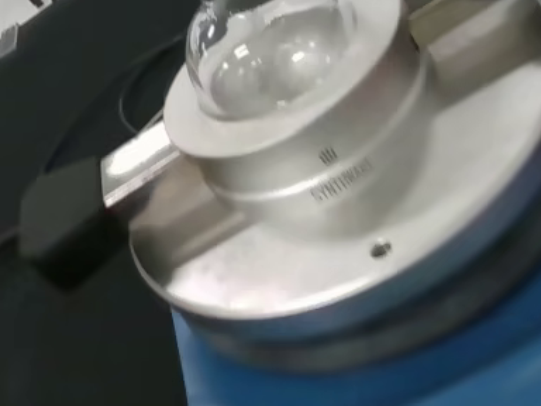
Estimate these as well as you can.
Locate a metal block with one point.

(328, 158)

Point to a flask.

(261, 17)

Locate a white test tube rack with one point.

I can't answer that: there isn't a white test tube rack in the photo.

